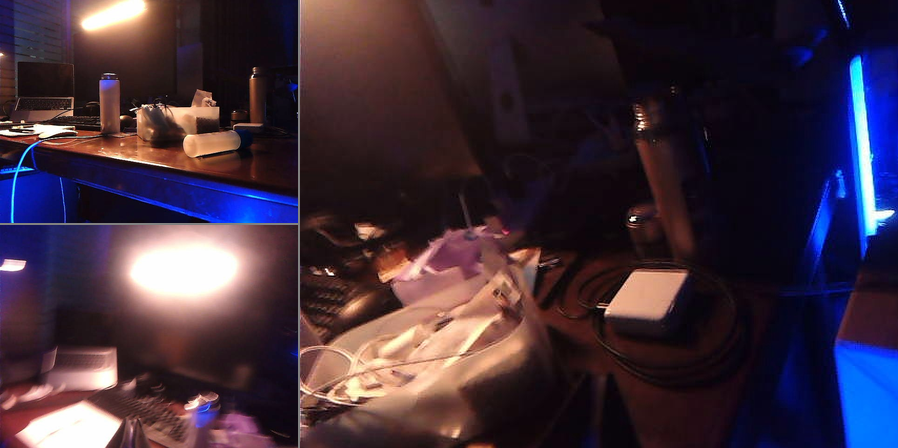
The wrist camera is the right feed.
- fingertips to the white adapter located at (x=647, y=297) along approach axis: 327 mm
